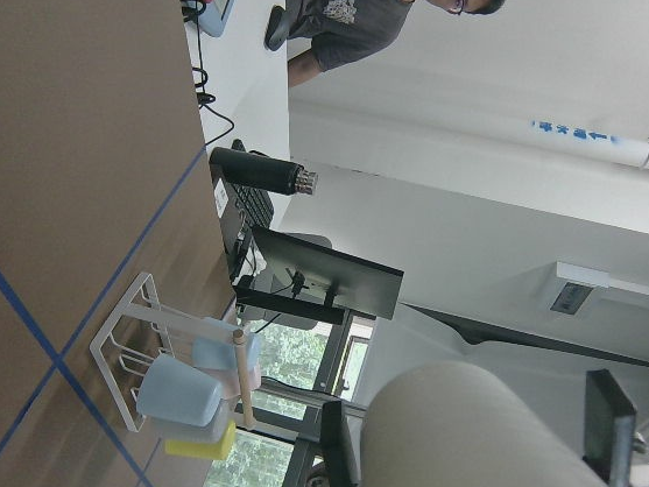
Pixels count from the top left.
Which of the spot at pixel (388, 26) and the spot at pixel (317, 312) is at the front, depth-wise? Answer in a sentence.
Answer:
The spot at pixel (317, 312) is closer.
Measure the straight-line distance from the spot at pixel (211, 97) to the spot at pixel (388, 26). Tell me briefly.
Answer:
Best guess: 1.00 m.
How far does the spot at pixel (643, 255) lie from the point of view of this shot? Tell me briefly.
Answer:
Close to 2.38 m.
Depth reading at the spot at pixel (452, 177)? Tell me briefly.
Answer:
2.46 m.
Does the spot at pixel (640, 46) fall at a range of less than 6 m from the camera? Write 1 for yes and 0 for no.
Answer:
1
Is the spot at pixel (211, 97) nearer to the point the photo was taken from than the spot at pixel (543, 235)? Write 1 for yes and 0 for no.
Answer:
1
